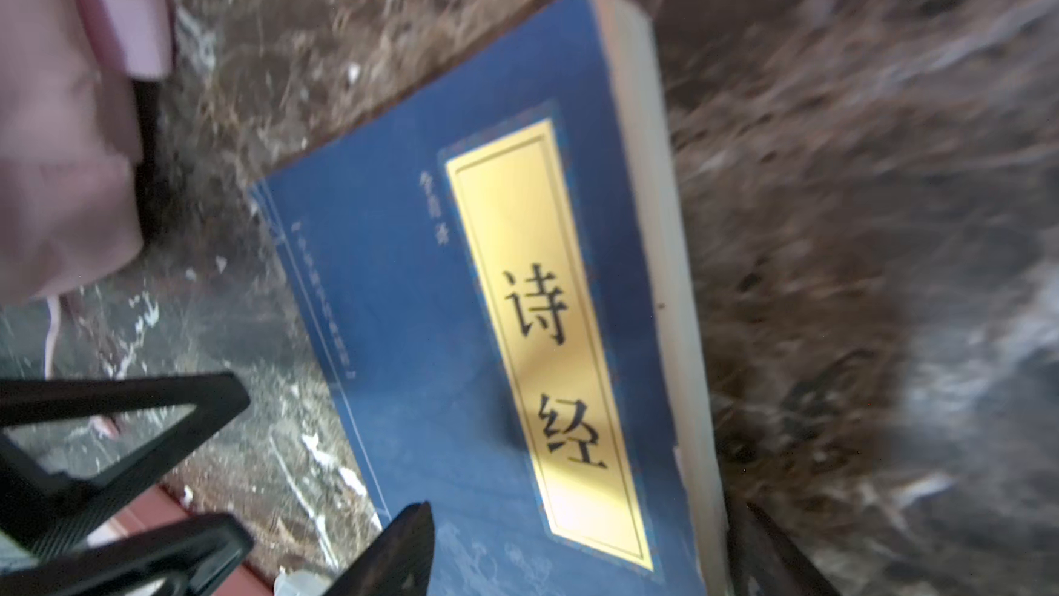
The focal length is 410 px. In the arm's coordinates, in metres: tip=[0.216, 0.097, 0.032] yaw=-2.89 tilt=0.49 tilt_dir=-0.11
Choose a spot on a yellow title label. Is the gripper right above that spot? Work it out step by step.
Yellow title label: pixel (510, 194)
Where the gripper would land: (582, 508)
Offset right in the image ~ -0.016 m
Offset up in the image ~ 0.069 m
Image right, in the arm's axes = (cos(yaw), sin(yaw)) = (cos(-2.89), sin(-2.89)) = (-0.969, -0.249)
Image up, in the arm's axes = (-sin(yaw), cos(yaw)) = (0.249, -0.969)
Move = offset right * image right + offset up * image up = -0.016 * (-0.969, -0.249) + 0.069 * (0.249, -0.969) = (0.033, -0.063) m
Goal = tip + move = (0.216, 0.097) + (0.033, -0.063) = (0.249, 0.034) m
Length of the move = sqrt(0.033**2 + (-0.063)**2) = 0.071 m
Lined up (within 0.02 m)? 0.071 >= 0.02, so no
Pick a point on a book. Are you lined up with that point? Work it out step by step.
Book: pixel (478, 229)
Where the gripper would land: (582, 508)
Offset right in the image ~ -0.026 m
Offset up in the image ~ 0.061 m
Image right, in the arm's axes = (cos(yaw), sin(yaw)) = (cos(-2.89), sin(-2.89)) = (-0.969, -0.249)
Image up, in the arm's axes = (-sin(yaw), cos(yaw)) = (0.249, -0.969)
Move = offset right * image right + offset up * image up = -0.026 * (-0.969, -0.249) + 0.061 * (0.249, -0.969) = (0.040, -0.053) m
Goal = tip + move = (0.216, 0.097) + (0.040, -0.053) = (0.256, 0.044) m
Length of the move = sqrt(0.040**2 + (-0.053)**2) = 0.066 m
Lined up (within 0.02 m)? 0.066 >= 0.02, so no
